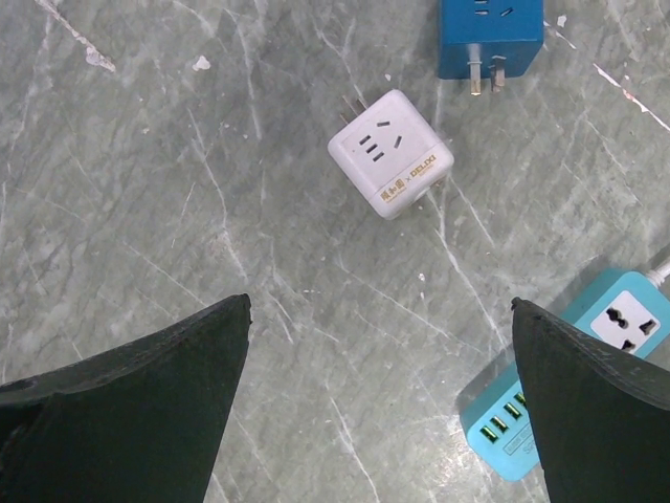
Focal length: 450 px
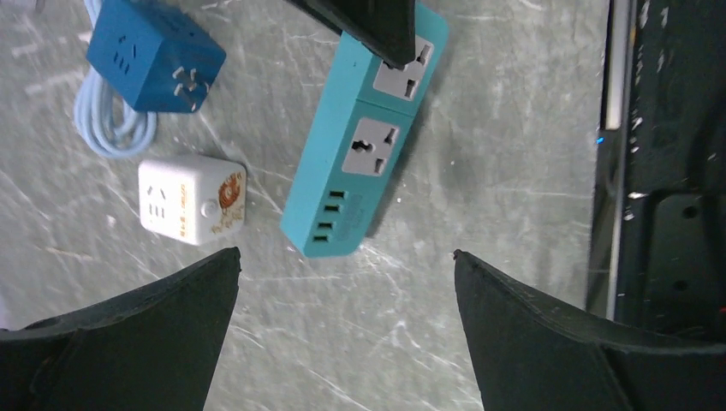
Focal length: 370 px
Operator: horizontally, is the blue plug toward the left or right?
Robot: Left.
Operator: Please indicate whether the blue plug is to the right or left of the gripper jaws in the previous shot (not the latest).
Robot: Right.
